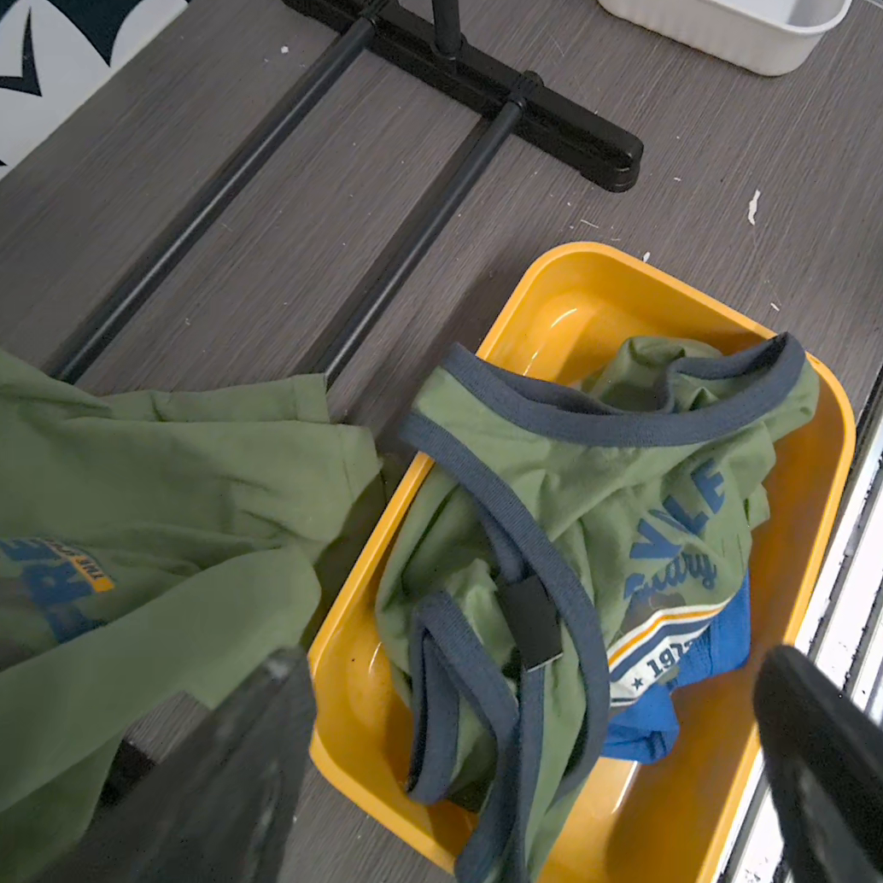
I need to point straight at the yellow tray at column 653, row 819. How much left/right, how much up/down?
80 millimetres right; 310 millimetres down
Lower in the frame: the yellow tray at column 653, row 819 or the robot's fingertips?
the yellow tray at column 653, row 819
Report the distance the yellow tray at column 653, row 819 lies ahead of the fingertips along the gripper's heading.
133 millimetres
